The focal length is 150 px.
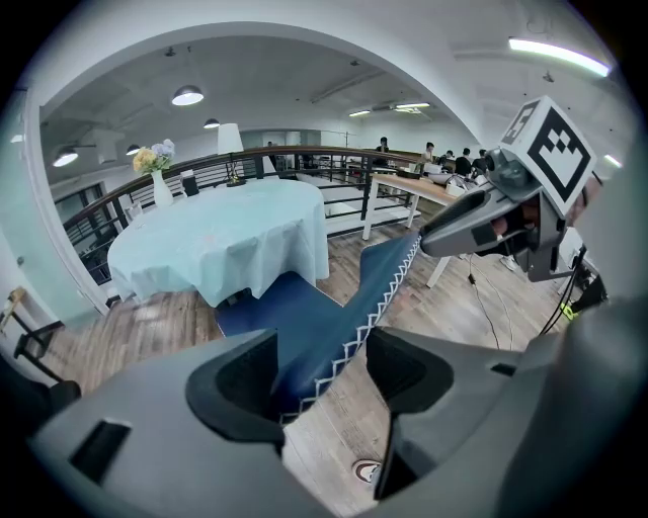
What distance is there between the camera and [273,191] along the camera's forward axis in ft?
2.151

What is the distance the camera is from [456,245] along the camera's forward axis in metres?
0.120

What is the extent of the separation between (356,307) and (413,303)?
1227mm

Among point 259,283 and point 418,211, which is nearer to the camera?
point 259,283

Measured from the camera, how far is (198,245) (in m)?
0.283

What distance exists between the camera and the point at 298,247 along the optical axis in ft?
1.544

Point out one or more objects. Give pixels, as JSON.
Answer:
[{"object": "backrest", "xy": [334, 314]}]

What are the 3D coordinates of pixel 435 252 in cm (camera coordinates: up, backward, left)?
(0.3, -14.0, -12.1)

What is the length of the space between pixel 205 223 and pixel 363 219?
1.970m

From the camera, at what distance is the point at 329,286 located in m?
1.202

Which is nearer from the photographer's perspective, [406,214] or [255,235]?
[255,235]

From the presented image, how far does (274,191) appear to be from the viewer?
0.656 metres

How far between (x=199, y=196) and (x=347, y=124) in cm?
697.3

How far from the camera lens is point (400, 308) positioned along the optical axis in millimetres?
1022

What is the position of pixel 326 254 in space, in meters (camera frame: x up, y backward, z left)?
(0.006, -0.698, -0.023)

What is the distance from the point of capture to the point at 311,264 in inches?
22.32
